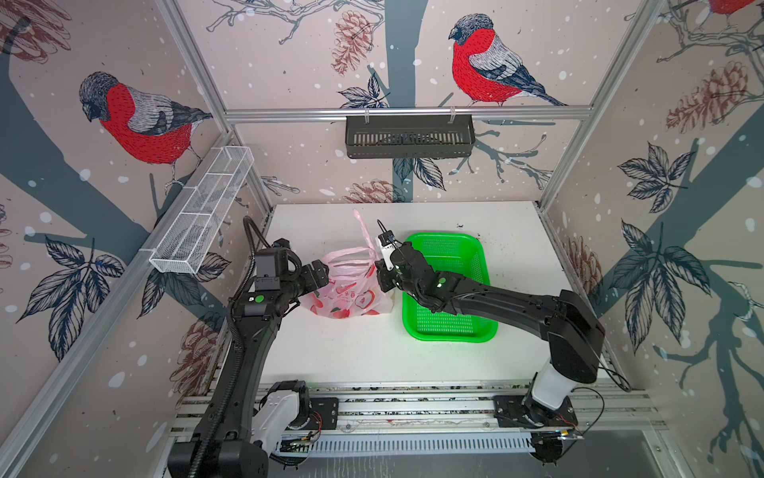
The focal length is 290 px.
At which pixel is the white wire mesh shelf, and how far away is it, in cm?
(201, 208), 81.0 cm
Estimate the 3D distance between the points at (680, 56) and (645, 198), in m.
0.332
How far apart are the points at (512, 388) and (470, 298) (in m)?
0.445
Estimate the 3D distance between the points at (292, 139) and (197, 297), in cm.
60.4
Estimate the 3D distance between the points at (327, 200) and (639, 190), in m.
1.071
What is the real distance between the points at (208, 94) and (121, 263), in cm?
56.0
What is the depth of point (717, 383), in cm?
59.2
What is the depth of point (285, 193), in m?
1.245
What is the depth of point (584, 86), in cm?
92.0
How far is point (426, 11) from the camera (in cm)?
78.7
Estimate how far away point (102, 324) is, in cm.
53.2
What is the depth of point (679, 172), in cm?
66.4
